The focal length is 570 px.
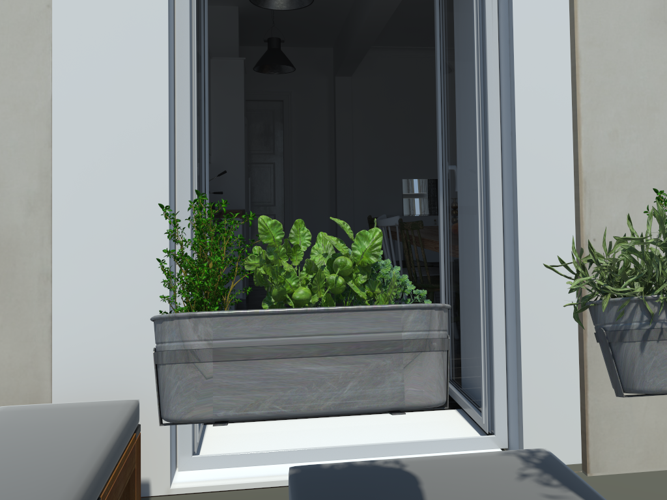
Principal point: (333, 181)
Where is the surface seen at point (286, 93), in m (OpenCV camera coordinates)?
(-0.64, -1.22, 7.94)

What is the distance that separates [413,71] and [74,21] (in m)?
6.72

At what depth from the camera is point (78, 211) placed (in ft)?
6.09

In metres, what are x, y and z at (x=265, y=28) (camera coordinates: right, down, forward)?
(-0.84, -1.90, 7.12)

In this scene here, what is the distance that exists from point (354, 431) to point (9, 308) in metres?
1.36

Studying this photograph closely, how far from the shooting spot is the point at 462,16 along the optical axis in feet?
41.7

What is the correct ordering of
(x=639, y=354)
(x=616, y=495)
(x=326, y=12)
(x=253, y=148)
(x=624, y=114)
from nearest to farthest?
(x=639, y=354), (x=616, y=495), (x=624, y=114), (x=326, y=12), (x=253, y=148)

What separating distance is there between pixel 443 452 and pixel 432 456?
922 millimetres

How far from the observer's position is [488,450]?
211 cm

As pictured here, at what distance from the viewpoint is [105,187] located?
6.14 ft

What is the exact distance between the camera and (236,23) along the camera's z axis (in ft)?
20.7

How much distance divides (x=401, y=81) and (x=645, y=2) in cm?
620

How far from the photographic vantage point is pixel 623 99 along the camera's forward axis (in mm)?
2011

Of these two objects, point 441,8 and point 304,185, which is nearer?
point 441,8

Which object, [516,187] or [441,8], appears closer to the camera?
[516,187]

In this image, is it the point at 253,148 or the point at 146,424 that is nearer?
the point at 146,424

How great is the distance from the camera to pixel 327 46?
8.00 metres

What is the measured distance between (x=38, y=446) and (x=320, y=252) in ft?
2.99

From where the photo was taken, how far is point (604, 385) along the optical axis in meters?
1.97

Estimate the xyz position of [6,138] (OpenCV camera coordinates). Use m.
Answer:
(-1.00, -0.13, 1.75)

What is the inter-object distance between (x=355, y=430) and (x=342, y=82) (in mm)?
6035

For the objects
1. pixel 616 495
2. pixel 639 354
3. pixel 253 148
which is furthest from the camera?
pixel 253 148

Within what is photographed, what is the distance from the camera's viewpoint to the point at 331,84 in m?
8.05
